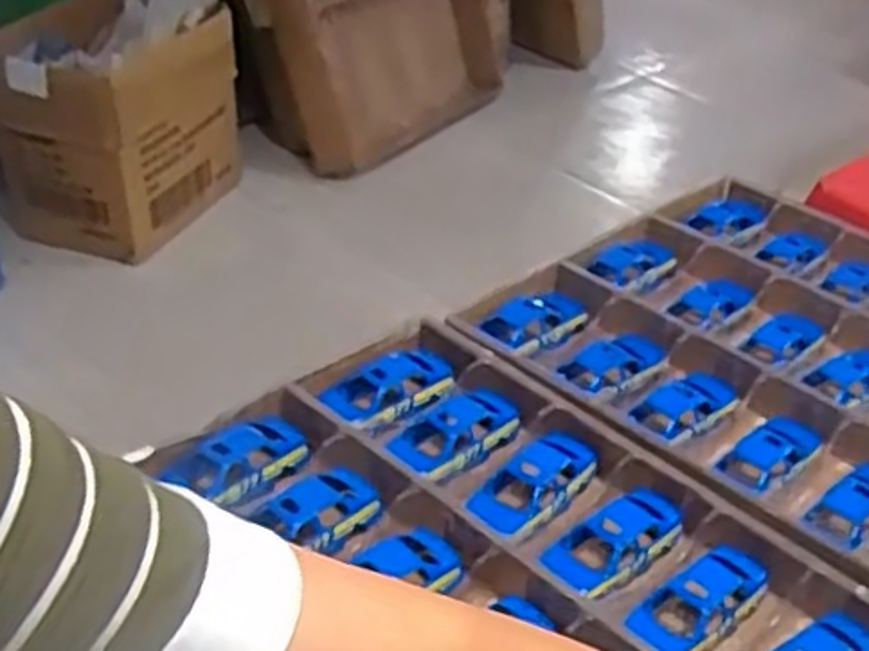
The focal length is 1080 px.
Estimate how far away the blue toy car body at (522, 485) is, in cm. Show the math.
Endpoints: (487, 529), (583, 441)
True size ~ 9.9 cm
Size in pixels = sqrt((583 - 487)**2 + (529 - 441)**2) = 130 px
Depth = focal length * true size / size in pixels = 1080 * 9.9 / 130 = 82.2 cm
